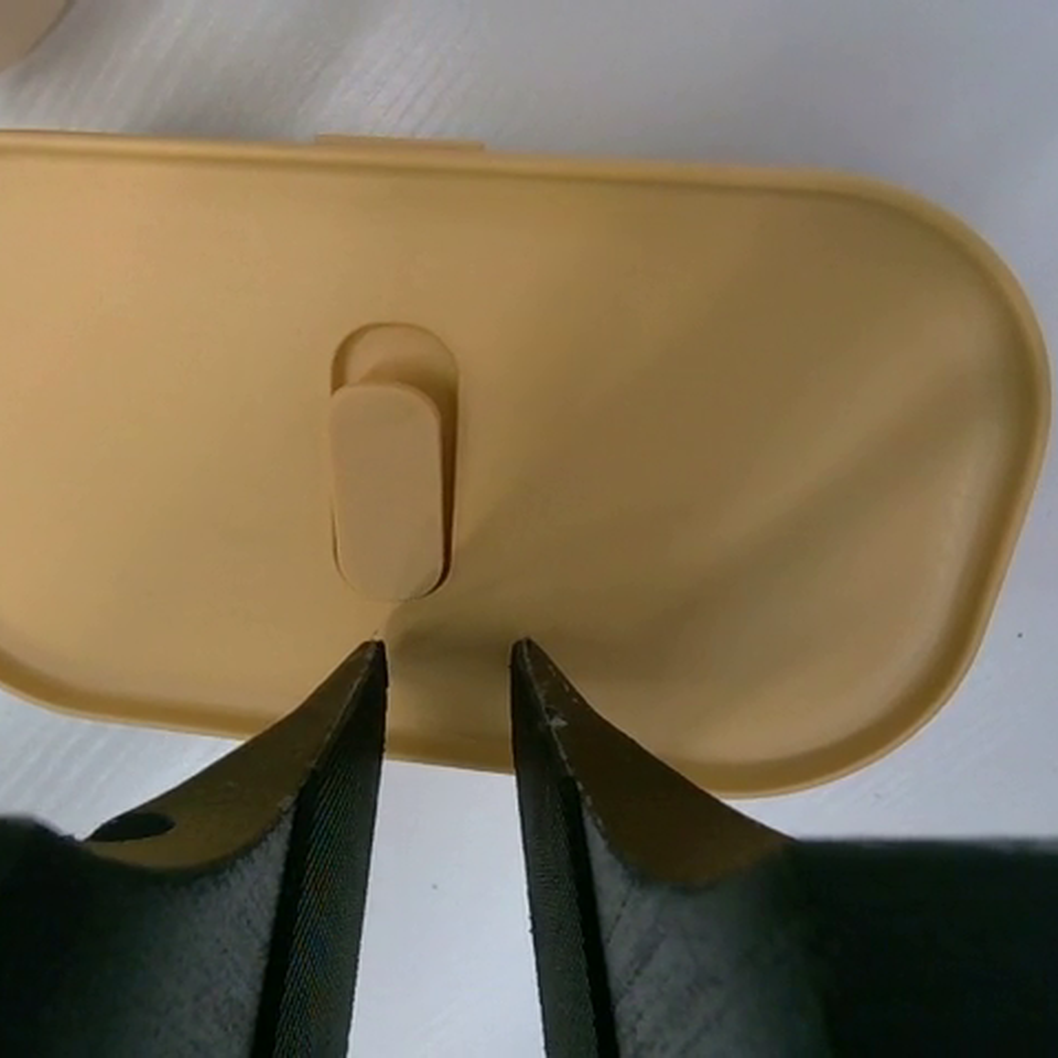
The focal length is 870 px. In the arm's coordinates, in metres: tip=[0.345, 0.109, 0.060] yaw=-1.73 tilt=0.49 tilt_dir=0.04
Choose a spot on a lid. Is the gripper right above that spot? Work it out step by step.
Lid: at (208, 417)
Going straight down, the gripper lands at: (443, 653)
Offset right in the image ≈ -0.037 m
Offset up in the image ≈ 0.040 m
Image right, in the arm's axes = (cos(yaw), sin(yaw)) = (cos(-1.73), sin(-1.73)) = (-0.159, -0.987)
Image up, in the arm's axes = (-sin(yaw), cos(yaw)) = (0.987, -0.159)
Move = offset right · image right + offset up · image up = -0.037 · (-0.159, -0.987) + 0.040 · (0.987, -0.159) = (0.045, 0.030) m
New position = tip + move = (0.345, 0.109) + (0.045, 0.030) = (0.390, 0.139) m
Distance to move = √(0.045² + 0.030²) = 0.054 m
Lined up (within 0.02 m)? 0.054 ≥ 0.02, so no
